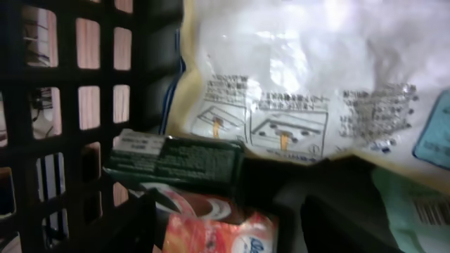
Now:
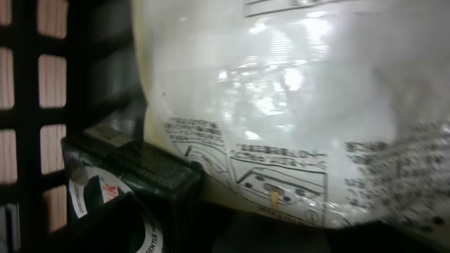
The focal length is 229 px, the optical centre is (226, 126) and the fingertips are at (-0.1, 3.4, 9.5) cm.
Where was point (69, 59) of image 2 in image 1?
[133, 32]
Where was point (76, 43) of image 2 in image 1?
[139, 19]
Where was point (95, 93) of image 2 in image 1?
[151, 59]
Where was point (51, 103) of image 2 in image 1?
[121, 66]
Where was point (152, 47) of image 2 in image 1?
[201, 19]
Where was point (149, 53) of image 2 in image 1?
[197, 24]
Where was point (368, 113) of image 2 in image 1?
[359, 71]
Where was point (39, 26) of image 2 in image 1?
[115, 2]
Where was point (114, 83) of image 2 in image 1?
[165, 51]
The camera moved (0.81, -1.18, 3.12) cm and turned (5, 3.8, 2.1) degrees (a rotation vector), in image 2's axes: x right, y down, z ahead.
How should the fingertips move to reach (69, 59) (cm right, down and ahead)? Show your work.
Match in image 1: (133, 32)
Lens distortion: small
With the camera's turn undone = (133, 32) rotated by (-5, -3.8, -2.1) degrees = (115, 56)
Shift in x = 115 - 69 = 46 px
Pixels from centre = 115 - 226 = -111 px
Depth = (focal length * move right - pixels from centre * move ahead) / shift = (229 * 0.81 - (-111) * 3.12) / 46 = (185.49 - (-346.32)) / 46 = 531.81 / 46 = 11.6 cm
Right of the camera = (x - centre x) * depth / focal length = (69 - 226) * 11.6 / 229 = -8.0 cm
Down from the camera = (y - centre y) * depth / focal length = (59 - 126) * 11.6 / 229 = -3.4 cm
From the fingertips = (right, down, depth) - fingertips = (-8.0, -3.4, 11.6) - (-0.1, 3.4, 9.5) = (-7.9, -6.8, 2.1) cm
Would the fingertips close on that exact spot? no
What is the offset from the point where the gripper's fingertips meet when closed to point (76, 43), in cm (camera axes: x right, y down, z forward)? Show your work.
Match in image 1: (139, 19)
Lens distortion: small
With the camera's turn undone = (139, 19) rotated by (-5, -3.8, -2.1) degrees = (121, 43)
Shift in x = 121 - 76 = 45 px
Pixels from centre = 121 - 226 = -105 px
Depth = (focal length * move right - pixels from centre * move ahead) / shift = (229 * 0.81 - (-105) * 3.12) / 45 = (185.49 - (-327.6)) / 45 = 513.09 / 45 = 11.4 cm
Right of the camera = (x - centre x) * depth / focal length = (76 - 226) * 11.4 / 229 = -7.5 cm
Down from the camera = (y - centre y) * depth / focal length = (43 - 126) * 11.4 / 229 = -4.1 cm
From the fingertips = (right, down, depth) - fingertips = (-7.5, -4.1, 11.4) - (-0.1, 3.4, 9.5) = (-7.4, -7.5, 1.9) cm
Would the fingertips close on that exact spot? no
